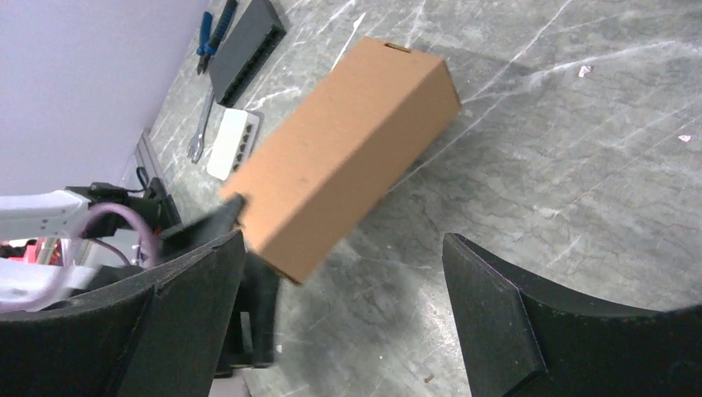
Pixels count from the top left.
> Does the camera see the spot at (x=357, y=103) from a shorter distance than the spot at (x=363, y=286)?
yep
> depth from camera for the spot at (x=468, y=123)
30.3 centimeters
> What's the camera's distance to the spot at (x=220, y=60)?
59.6 centimeters
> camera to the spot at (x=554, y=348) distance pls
6.5 centimeters
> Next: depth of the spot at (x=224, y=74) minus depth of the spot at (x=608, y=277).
35.7 centimeters
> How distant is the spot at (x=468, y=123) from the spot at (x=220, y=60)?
46.6 centimeters
